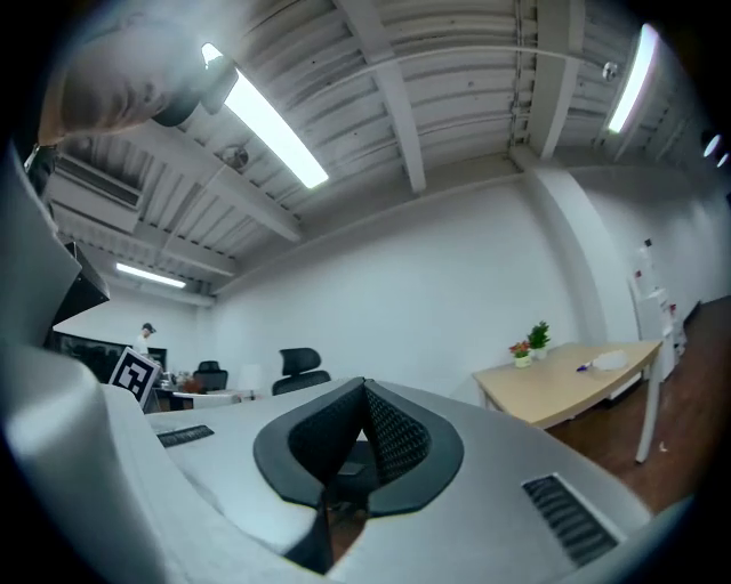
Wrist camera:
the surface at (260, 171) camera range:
6.8 feet
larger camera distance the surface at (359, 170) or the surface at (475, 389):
the surface at (359, 170)
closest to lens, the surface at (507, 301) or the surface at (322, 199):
the surface at (507, 301)
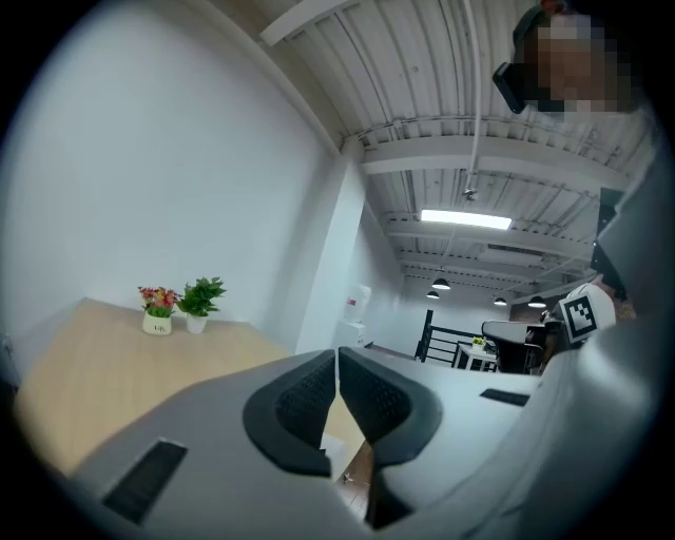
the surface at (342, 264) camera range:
7.0 feet
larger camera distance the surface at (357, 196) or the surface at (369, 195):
the surface at (369, 195)
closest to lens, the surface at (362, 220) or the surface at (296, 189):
the surface at (296, 189)
